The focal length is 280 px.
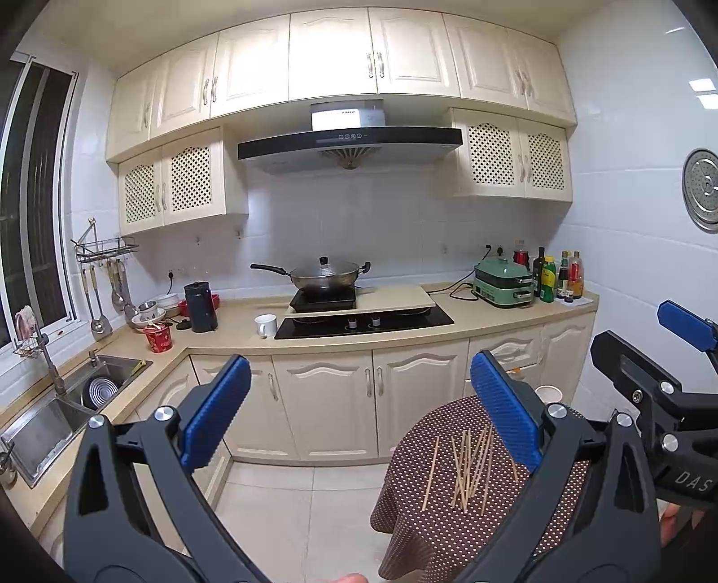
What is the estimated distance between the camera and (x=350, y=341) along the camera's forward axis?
103.7cm

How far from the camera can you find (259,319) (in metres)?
1.12

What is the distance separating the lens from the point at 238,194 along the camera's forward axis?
1.30m

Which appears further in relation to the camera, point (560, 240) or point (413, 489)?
point (560, 240)

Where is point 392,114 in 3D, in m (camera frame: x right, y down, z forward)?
(0.154, -0.781, 1.169)

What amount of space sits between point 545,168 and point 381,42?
1030 mm

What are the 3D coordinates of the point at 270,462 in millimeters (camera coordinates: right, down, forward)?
(-483, 997, 1186)

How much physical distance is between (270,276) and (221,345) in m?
0.60

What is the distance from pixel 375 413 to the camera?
110.9cm

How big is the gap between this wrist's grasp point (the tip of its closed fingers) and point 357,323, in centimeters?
105.5

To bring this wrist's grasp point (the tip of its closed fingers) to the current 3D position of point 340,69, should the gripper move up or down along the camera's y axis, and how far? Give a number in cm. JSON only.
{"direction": "up", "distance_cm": 90.0}

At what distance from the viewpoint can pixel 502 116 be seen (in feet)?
3.54

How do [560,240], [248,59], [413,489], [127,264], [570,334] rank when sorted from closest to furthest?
[413,489] → [248,59] → [570,334] → [127,264] → [560,240]

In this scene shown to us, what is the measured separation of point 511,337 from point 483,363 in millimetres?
1155

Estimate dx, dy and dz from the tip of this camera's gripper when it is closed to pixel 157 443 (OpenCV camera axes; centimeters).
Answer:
(-5.8, 1.3, -7.8)

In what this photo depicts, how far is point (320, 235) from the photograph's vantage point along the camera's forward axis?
150.2cm

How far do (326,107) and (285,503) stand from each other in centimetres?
181.0

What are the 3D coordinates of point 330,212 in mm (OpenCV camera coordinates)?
(-165, -348, 1478)

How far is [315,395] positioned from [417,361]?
44.4 cm

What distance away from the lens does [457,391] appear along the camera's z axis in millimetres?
1105

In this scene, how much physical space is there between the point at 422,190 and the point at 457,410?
1.16 m

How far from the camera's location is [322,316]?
1.12 metres

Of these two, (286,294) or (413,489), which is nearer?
(413,489)

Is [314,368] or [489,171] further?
[489,171]

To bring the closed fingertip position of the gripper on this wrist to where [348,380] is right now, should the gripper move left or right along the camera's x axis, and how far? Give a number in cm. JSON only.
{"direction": "left", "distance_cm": 5.0}

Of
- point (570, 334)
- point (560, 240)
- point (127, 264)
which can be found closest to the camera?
point (570, 334)

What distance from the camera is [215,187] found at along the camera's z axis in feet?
3.66
